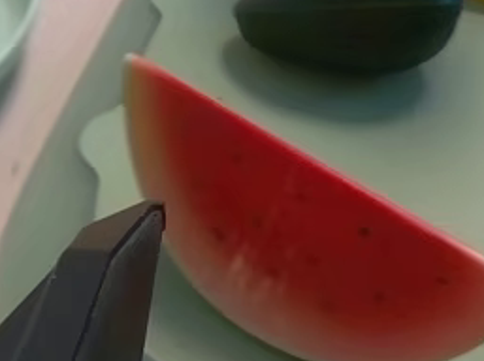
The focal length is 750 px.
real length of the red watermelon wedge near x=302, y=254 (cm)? 10.3
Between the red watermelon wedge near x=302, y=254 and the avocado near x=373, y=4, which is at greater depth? avocado
